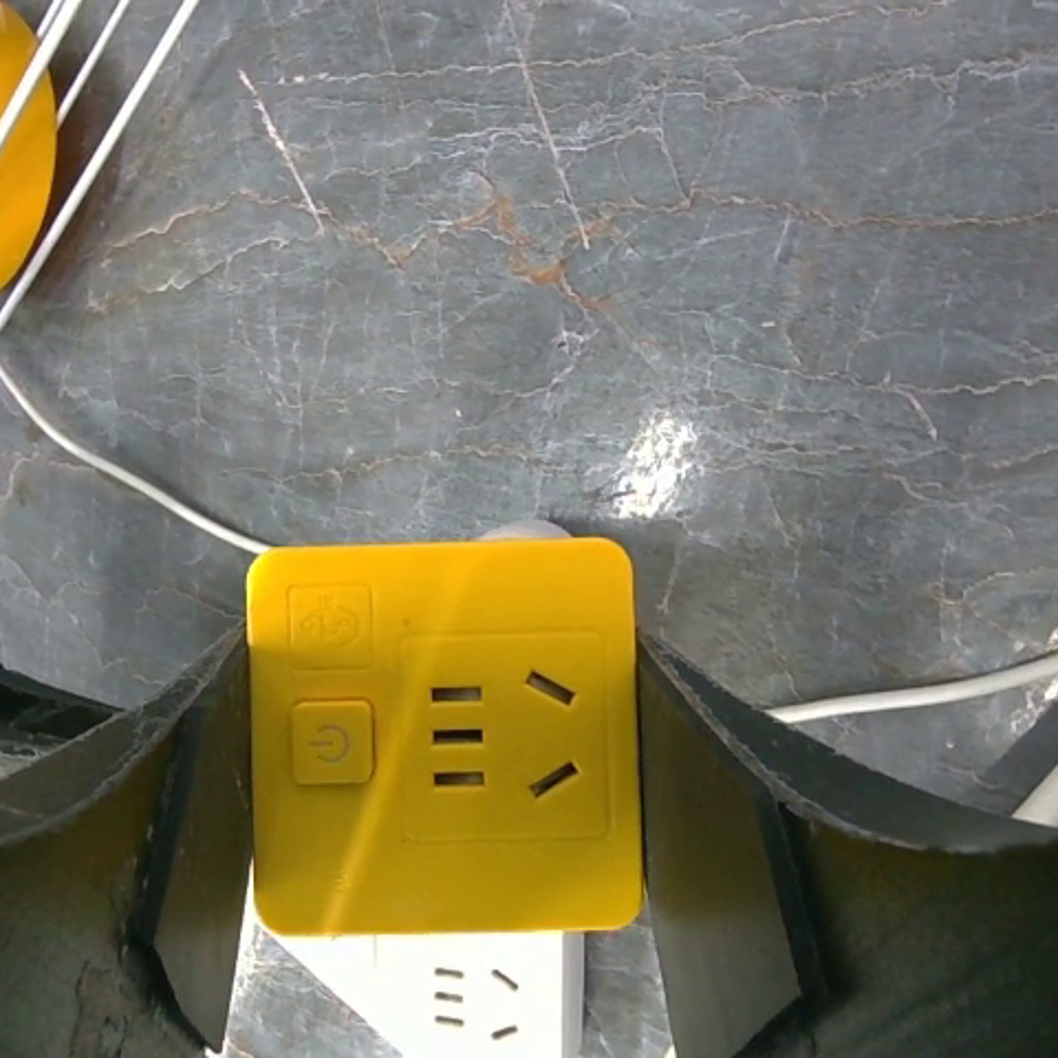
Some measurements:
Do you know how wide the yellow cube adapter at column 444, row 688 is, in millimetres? 57 millimetres
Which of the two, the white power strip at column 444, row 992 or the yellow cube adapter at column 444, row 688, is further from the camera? the white power strip
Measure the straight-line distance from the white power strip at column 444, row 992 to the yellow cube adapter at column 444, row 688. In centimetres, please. 12.6 centimetres
